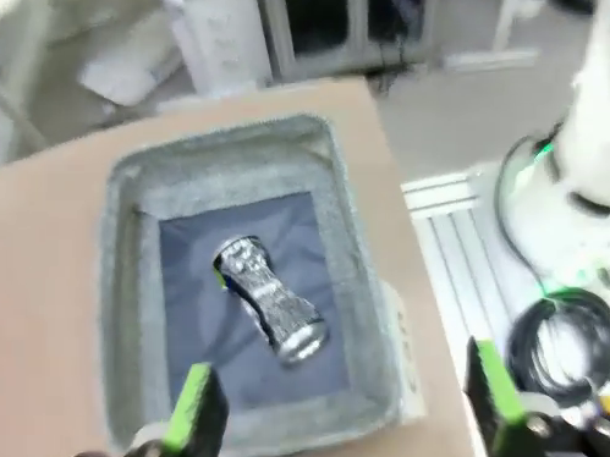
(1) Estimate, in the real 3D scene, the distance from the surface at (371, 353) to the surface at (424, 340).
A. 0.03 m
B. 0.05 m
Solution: B.
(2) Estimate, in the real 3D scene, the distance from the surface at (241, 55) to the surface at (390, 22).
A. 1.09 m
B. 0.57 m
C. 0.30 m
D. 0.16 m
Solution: B.
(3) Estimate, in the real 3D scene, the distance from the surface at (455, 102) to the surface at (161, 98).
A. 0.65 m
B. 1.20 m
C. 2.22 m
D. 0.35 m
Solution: B.
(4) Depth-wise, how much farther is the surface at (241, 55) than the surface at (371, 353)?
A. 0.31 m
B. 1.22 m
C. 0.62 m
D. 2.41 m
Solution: B.
